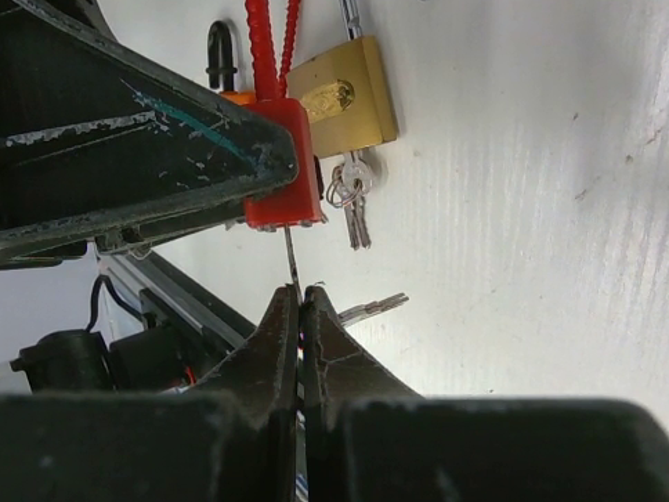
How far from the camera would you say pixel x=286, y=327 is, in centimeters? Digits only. 11.0
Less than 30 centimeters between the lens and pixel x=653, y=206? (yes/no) yes
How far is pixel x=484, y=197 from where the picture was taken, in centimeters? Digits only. 20.6
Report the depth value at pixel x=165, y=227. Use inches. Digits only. 6.5
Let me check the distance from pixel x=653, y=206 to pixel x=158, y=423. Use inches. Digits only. 6.5
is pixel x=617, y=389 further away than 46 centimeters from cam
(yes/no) no
